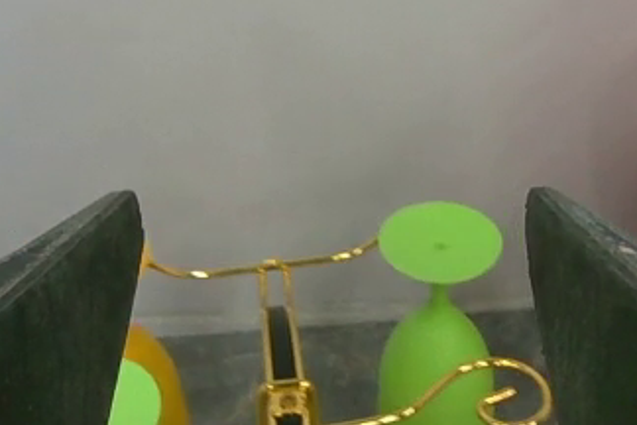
Would the green goblet at pixel (441,242) need to move right to be level horizontally with the gripper, the gripper staying put? Return a boolean.
False

Would 7 centimeters of travel straight ahead put the fingertips further forward than the green goblet at pixel (441,242)? Return a boolean.
False

